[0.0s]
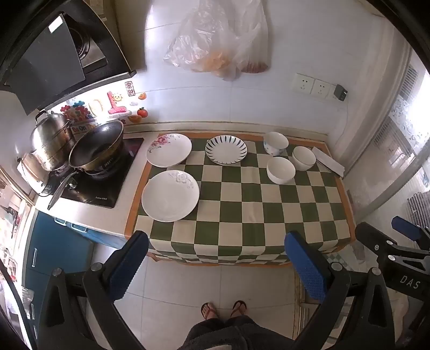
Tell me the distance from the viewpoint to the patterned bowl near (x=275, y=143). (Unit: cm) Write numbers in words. seventy centimetres
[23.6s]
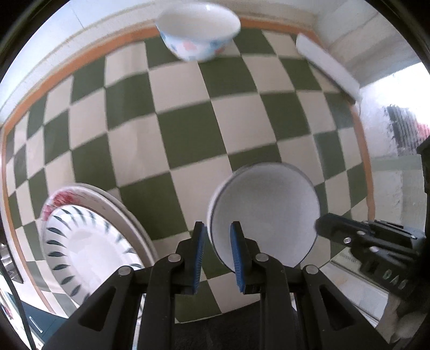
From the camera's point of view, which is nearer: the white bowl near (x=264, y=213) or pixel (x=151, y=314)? pixel (x=151, y=314)
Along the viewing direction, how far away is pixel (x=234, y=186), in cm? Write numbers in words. fifteen centimetres
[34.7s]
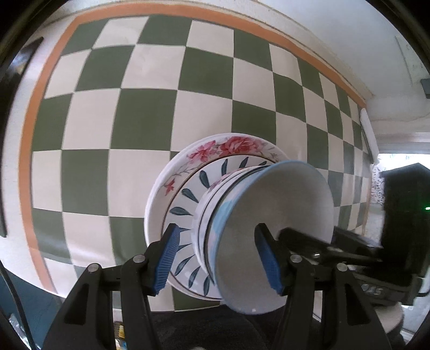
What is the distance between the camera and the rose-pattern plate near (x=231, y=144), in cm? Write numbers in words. seventeen centimetres
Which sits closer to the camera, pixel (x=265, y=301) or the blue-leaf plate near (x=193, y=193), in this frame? pixel (x=265, y=301)
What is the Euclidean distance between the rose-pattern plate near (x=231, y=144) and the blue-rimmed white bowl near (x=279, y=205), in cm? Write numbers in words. eight centimetres
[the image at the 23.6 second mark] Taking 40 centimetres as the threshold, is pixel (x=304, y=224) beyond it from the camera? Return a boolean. false
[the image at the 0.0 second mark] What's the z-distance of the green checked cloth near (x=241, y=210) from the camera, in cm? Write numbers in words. fifty-six centimetres
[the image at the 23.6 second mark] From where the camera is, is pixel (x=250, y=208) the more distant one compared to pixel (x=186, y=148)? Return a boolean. false
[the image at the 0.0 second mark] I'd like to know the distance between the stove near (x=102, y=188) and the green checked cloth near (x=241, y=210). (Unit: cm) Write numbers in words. fifty-nine centimetres
